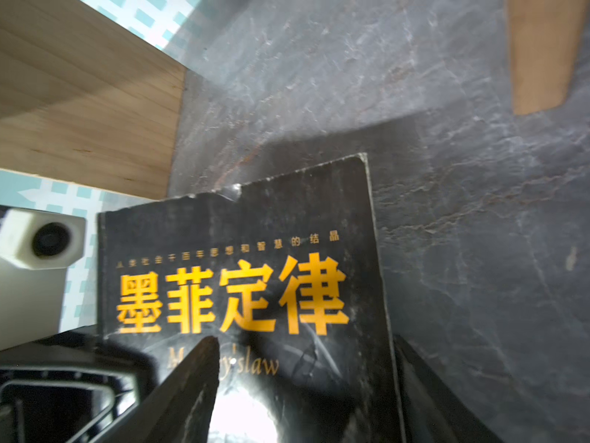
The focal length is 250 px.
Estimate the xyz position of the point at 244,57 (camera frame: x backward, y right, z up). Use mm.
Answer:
(-258, -54, 163)

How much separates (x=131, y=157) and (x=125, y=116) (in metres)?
0.050

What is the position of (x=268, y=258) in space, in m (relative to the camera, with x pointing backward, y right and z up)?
(-0.106, -0.011, -0.015)

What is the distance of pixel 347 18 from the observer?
0.168 m

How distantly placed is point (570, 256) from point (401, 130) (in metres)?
0.083

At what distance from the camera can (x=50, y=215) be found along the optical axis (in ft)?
0.510

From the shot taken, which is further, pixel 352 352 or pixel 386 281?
pixel 386 281

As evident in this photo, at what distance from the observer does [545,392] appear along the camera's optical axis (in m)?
0.083

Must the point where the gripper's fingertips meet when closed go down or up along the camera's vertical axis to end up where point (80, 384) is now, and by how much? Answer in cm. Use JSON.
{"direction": "down", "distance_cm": 2.6}

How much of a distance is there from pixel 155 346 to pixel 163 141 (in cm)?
30.3

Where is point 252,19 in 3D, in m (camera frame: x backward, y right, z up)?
(-0.259, -0.045, 0.203)

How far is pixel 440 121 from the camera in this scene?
11.7 cm

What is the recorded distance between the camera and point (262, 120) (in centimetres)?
21.9

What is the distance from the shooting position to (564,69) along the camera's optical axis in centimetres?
7.2

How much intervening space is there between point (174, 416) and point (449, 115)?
15.3 centimetres

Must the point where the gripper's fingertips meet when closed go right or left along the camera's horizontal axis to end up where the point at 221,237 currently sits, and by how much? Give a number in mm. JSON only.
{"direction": "left", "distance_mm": 35}

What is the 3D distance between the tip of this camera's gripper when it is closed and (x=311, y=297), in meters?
0.020

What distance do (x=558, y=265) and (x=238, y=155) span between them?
0.738ft

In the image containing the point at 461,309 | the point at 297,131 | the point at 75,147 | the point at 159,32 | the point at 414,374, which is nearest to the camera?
the point at 414,374

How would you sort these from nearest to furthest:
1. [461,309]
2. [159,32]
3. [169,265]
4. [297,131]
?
[461,309] → [169,265] → [297,131] → [159,32]

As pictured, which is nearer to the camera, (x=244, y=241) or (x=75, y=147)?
(x=244, y=241)

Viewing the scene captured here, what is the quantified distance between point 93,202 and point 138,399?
2.604 feet

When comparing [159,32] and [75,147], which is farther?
[159,32]

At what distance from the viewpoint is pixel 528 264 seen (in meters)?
0.089

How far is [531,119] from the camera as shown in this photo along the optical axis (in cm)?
9.3

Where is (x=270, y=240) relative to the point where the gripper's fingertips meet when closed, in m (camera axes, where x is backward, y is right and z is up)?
(-0.011, -0.012, 0.040)

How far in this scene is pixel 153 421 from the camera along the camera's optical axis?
0.065 metres
